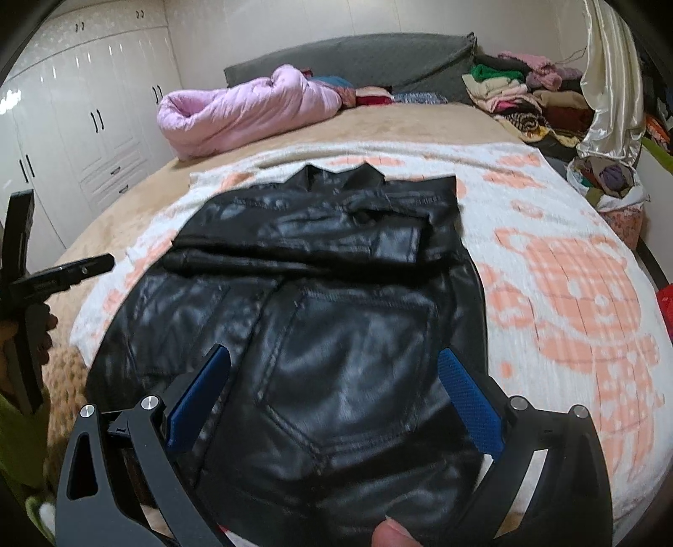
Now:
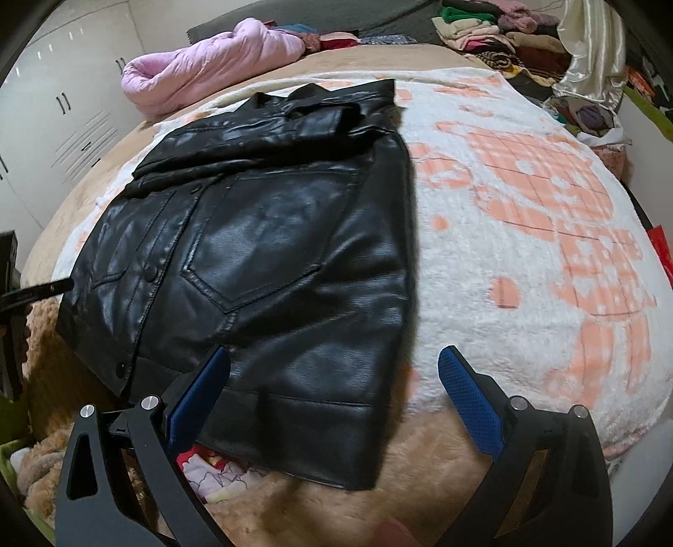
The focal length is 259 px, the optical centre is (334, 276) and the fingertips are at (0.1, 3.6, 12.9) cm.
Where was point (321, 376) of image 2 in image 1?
[410, 514]
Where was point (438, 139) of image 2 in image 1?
[501, 260]
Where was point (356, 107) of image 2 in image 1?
[427, 219]
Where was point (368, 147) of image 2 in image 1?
[440, 272]
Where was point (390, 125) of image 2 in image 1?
[459, 243]
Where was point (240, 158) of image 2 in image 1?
[303, 263]
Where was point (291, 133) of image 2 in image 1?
[366, 249]
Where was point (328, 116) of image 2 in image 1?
[404, 234]
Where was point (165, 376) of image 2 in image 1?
[242, 498]
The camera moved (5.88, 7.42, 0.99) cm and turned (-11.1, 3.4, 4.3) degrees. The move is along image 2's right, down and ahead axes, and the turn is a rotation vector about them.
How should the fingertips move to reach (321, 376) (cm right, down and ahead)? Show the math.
Same point in image 1: (410, 514)
Lens distortion: too large to triangulate
Depth ≈ 12.5 cm
Right of the camera ≈ -0.7 cm
Down from the camera ≈ 5.1 cm
Offset = (right, down, depth) − fingertips = (-0.7, 5.1, 12.5) − (0.1, 3.6, 12.9) = (-0.8, 1.5, -0.4) cm
Between the fingers? maybe
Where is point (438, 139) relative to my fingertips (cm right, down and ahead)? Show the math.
Same point in image 1: (501, 260)
Lens distortion: too large to triangulate
Depth ≈ 25.6 cm
Right of the camera ≈ 12.2 cm
Down from the camera ≈ -16.1 cm
Offset = (right, down, depth) − fingertips = (12.2, -16.1, 25.6) − (0.1, 3.6, 12.9) = (12.1, -19.7, 12.7) cm
Between the fingers? no
